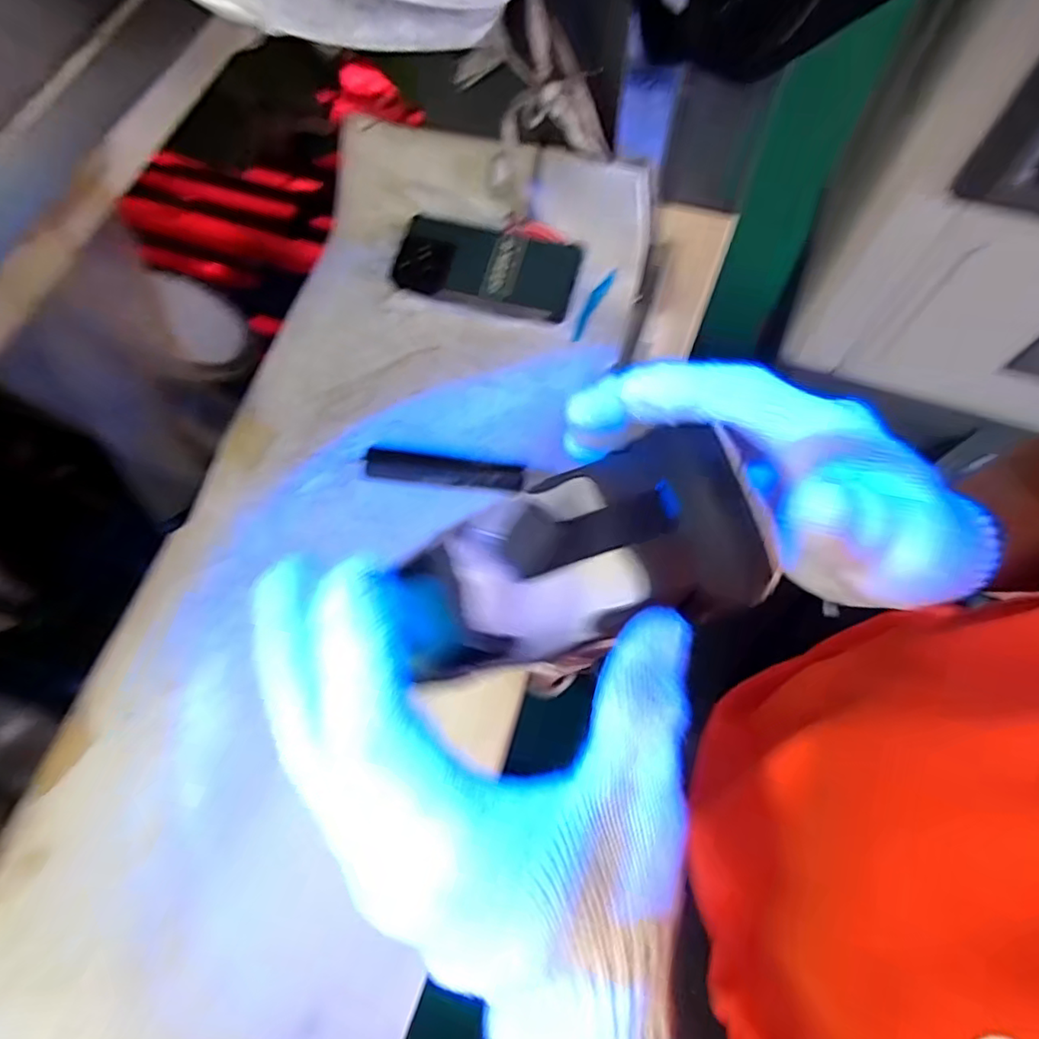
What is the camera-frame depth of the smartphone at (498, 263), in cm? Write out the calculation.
Edge pixels: (399, 247), (575, 286)
Physical size across the view ≈ 16.2 cm
Size in the image = √((575 − 399)² + (286 − 247)²) = 180 px
Focal length ≈ 610 px
Depth = focal length × physical size ÷ size in the image = 610 × 16.2 ÷ 180 = 54.9 cm
